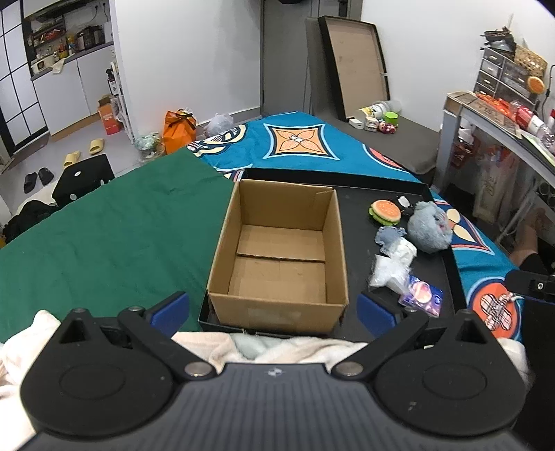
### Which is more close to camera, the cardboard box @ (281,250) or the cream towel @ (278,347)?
It's the cream towel.

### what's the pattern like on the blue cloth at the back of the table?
it has bold orange and white shapes with dark outlines on a blue background.

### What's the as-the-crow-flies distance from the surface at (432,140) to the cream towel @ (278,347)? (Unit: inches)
About 37.2 in apart.

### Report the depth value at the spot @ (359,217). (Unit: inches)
That's 19.3 in.

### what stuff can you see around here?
an open box, small wrapped items, patterned cloth, cream fabric, an orange bag, shoes, a metal rack and black gripper parts

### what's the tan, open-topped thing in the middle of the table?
it's an empty cardboard box.

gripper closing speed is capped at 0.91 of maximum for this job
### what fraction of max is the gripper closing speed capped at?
0.91 of maximum

